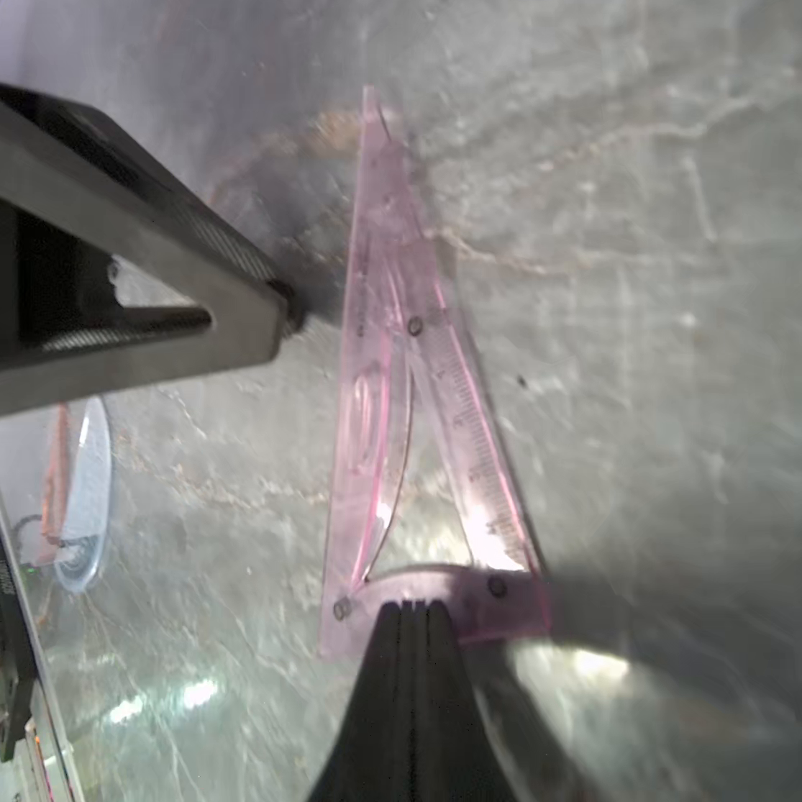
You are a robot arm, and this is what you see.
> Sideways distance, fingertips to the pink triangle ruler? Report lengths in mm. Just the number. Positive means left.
+1
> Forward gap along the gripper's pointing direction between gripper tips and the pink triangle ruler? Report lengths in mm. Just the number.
41
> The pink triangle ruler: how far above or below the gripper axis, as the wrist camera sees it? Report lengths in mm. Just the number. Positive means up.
+39
